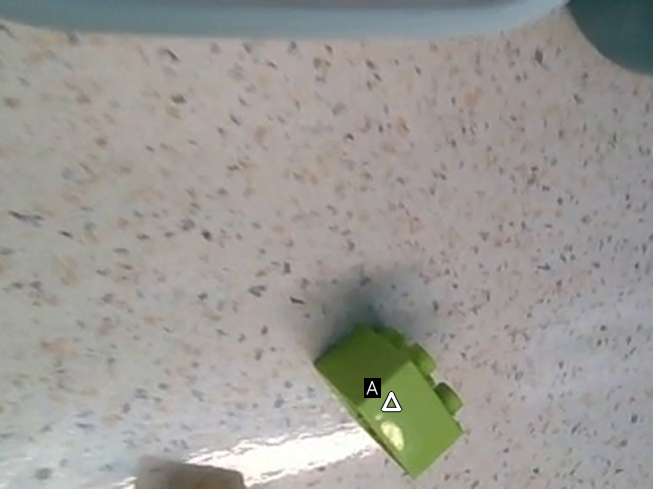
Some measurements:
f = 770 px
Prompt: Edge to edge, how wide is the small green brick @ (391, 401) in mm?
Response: 26 millimetres.

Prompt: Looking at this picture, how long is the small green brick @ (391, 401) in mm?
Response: 42 millimetres.

